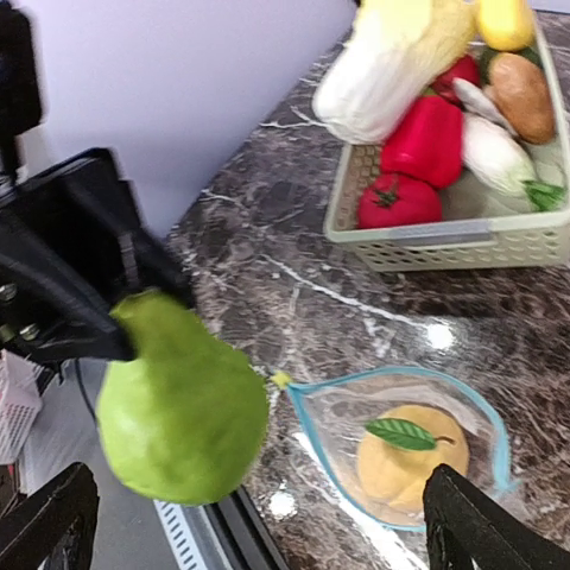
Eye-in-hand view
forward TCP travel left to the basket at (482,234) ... 17.8 centimetres.
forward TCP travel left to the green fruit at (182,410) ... 3.4 centimetres.
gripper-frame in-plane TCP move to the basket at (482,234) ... Right by 15.1 centimetres, up by 1.2 centimetres.
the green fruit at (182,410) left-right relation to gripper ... Left.
